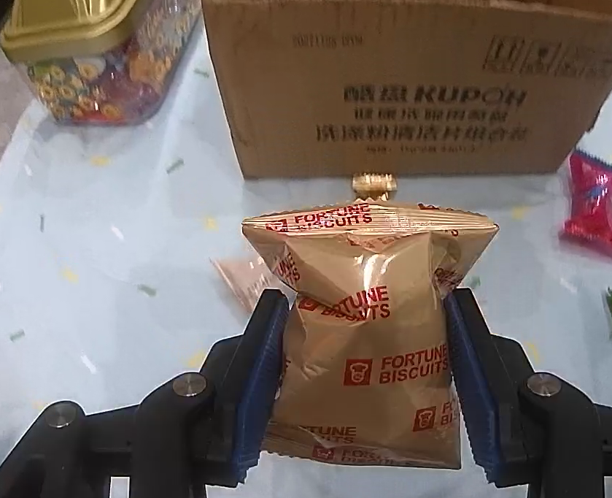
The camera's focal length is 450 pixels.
Compute the depth of the spot at pixel (449, 104) in camera coordinates. Give it in cm. -> 23.1 centimetres
In this picture, how far from the camera is the spot at pixel (248, 103)? Give it in cm. -> 23.5 centimetres
How far is it from the spot at pixel (39, 447) over to the spot at pixel (587, 315)? Give it in cm. -> 30.2 centimetres
